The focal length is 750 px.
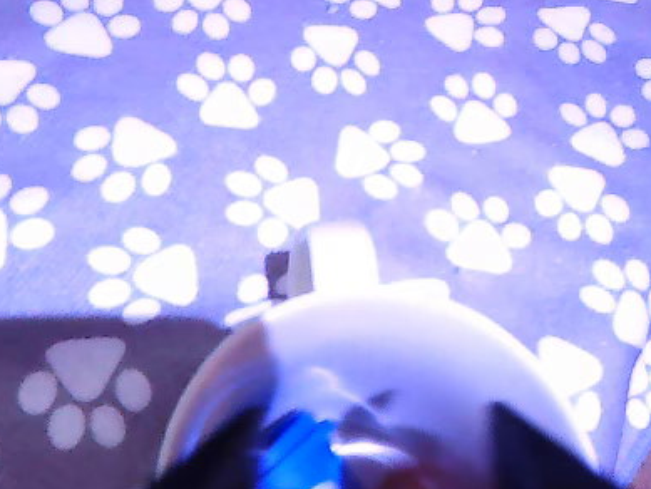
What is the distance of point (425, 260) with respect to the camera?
0.802 ft

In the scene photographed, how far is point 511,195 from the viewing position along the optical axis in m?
0.262

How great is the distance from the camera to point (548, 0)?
0.308 metres

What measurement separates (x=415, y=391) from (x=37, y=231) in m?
0.125

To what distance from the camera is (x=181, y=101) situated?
10.14 inches

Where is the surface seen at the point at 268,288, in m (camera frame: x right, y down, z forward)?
(-0.017, 0.014, 0.231)

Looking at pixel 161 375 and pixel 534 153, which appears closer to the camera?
pixel 161 375

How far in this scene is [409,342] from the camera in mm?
163

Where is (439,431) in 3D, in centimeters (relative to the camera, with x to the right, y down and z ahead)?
(2.7, 4.4, 17.6)

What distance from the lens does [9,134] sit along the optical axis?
0.789 feet

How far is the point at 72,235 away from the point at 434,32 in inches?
6.06

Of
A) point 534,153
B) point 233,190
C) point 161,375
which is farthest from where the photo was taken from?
point 534,153

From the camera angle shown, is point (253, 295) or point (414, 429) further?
point (253, 295)

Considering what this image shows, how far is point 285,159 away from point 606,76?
0.442ft

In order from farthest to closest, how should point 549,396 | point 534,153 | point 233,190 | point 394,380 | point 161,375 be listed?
point 534,153 → point 233,190 → point 161,375 → point 394,380 → point 549,396

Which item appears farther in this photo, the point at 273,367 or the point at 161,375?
the point at 161,375

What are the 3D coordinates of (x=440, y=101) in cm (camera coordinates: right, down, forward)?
(4.2, -5.2, 27.6)

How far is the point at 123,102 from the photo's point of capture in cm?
25.3

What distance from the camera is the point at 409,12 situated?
0.962 ft

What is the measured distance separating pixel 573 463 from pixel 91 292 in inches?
6.22

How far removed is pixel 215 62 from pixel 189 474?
19.2cm

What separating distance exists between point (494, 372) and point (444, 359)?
1.2 cm

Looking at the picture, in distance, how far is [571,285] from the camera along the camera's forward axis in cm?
24.8
